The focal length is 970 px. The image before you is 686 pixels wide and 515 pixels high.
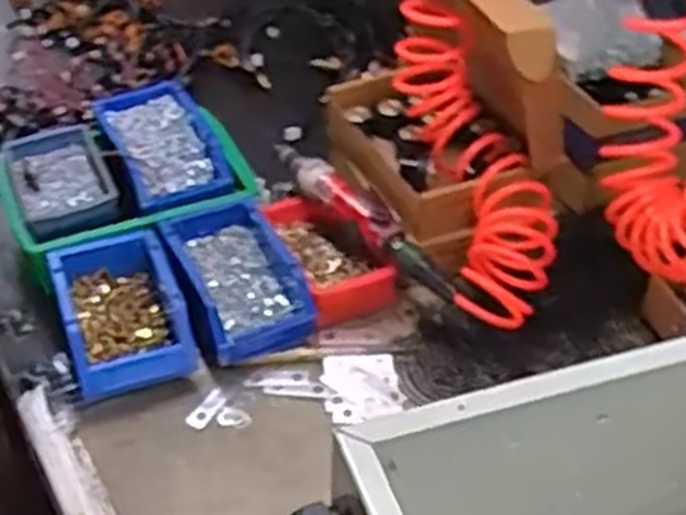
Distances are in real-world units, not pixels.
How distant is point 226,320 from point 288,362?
71 millimetres

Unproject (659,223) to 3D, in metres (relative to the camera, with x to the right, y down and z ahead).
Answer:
(0.284, -0.031, 0.889)

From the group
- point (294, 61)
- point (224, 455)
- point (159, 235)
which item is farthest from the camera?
point (294, 61)

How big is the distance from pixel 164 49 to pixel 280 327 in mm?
513

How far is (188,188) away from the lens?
0.986 m

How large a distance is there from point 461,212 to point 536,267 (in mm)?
90

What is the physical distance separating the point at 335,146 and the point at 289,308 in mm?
222

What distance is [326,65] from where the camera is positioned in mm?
1303

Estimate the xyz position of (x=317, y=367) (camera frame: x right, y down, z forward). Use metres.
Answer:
(-0.024, 0.103, 0.916)

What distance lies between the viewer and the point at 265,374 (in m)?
0.908

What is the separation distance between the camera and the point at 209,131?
1041 millimetres

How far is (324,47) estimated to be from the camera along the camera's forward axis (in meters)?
1.302

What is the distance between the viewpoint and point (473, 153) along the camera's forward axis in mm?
986

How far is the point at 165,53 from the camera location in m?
1.250

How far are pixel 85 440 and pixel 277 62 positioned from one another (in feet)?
2.140

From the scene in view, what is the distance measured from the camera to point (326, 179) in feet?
3.258

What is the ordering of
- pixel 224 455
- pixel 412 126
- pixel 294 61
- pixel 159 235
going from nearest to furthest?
1. pixel 224 455
2. pixel 159 235
3. pixel 412 126
4. pixel 294 61

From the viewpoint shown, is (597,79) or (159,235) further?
(597,79)

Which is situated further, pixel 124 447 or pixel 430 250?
pixel 430 250

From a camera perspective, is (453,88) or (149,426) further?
(453,88)

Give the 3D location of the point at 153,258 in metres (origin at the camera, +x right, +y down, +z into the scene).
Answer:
(-0.184, 0.001, 0.940)

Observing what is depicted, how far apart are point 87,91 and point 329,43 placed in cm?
32.4

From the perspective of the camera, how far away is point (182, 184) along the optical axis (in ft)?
3.240
